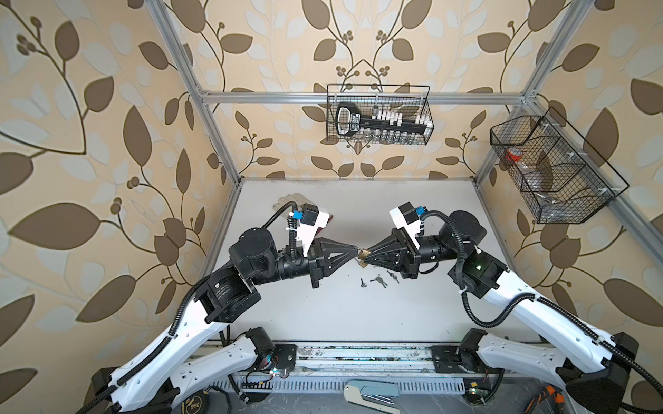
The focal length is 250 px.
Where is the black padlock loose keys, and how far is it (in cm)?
(380, 279), 90.8 cm
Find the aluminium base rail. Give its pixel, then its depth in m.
(322, 368), 0.739 m
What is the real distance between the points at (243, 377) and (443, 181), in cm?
109.5
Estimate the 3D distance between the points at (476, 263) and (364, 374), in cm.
47.8
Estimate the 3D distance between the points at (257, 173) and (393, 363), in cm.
98.2
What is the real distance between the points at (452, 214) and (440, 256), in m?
0.096
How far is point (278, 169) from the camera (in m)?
1.228
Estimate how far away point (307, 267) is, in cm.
47.3
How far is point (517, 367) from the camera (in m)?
0.552
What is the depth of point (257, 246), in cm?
41.0
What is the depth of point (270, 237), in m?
0.421
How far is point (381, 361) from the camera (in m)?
0.754
